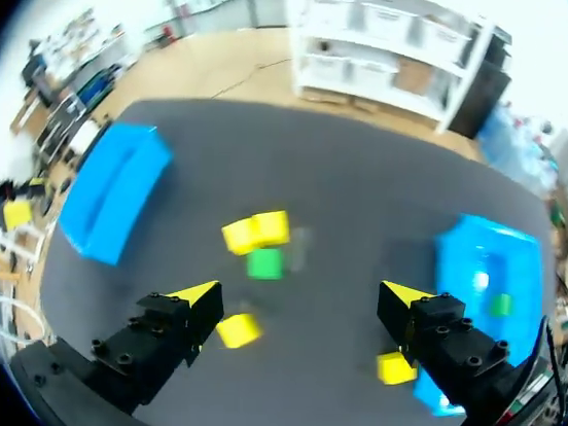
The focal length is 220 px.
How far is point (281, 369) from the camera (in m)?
0.194
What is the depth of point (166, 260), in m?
0.245
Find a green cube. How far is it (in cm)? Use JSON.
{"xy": [265, 263], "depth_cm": 22.0}
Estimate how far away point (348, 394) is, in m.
0.178
